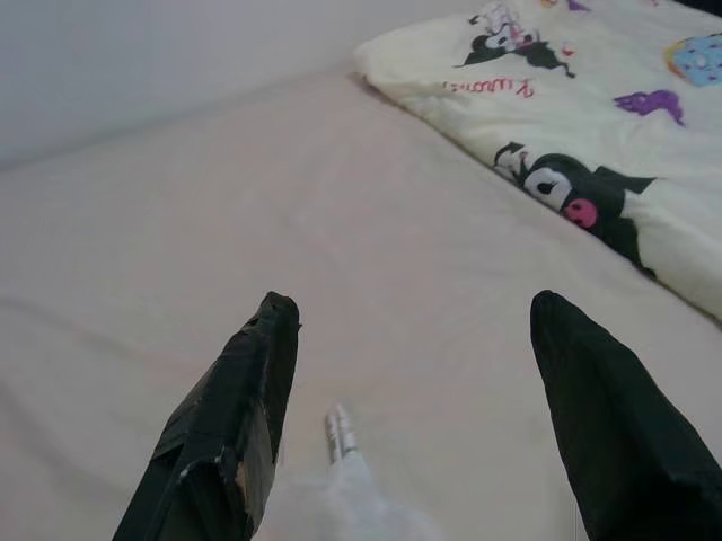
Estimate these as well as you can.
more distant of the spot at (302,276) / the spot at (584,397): spot at (302,276)
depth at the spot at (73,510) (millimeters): 381
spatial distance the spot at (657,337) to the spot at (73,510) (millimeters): 571
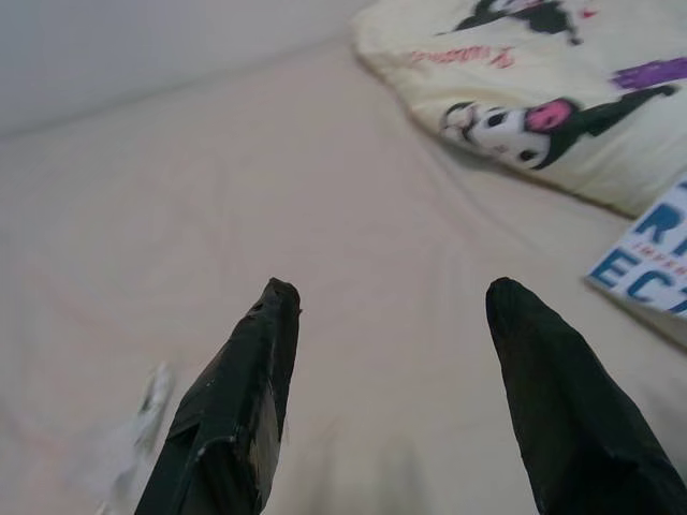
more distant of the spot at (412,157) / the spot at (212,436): spot at (412,157)
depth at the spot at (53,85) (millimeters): 828
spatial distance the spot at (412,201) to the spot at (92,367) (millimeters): 398
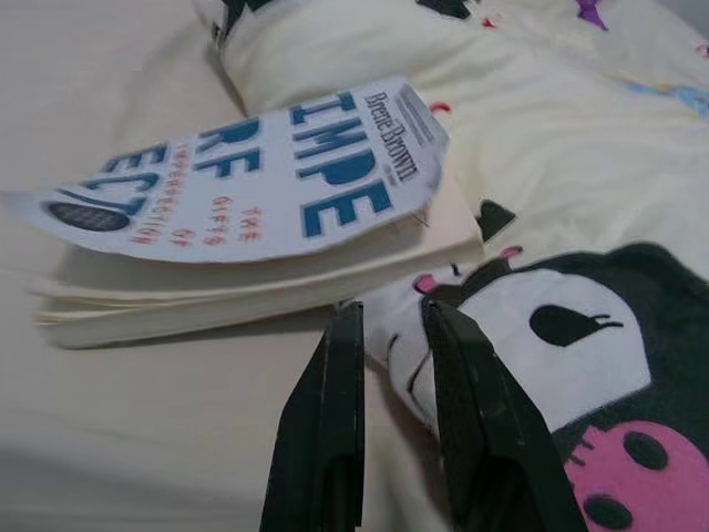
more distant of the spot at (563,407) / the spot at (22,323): spot at (22,323)
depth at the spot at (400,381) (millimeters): 186
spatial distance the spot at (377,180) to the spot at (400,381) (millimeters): 93
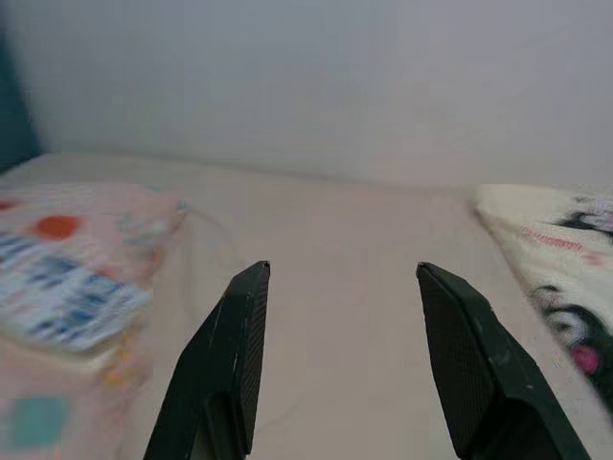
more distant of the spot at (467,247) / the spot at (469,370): spot at (467,247)
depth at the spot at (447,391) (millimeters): 87
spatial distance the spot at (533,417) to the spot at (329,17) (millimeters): 947
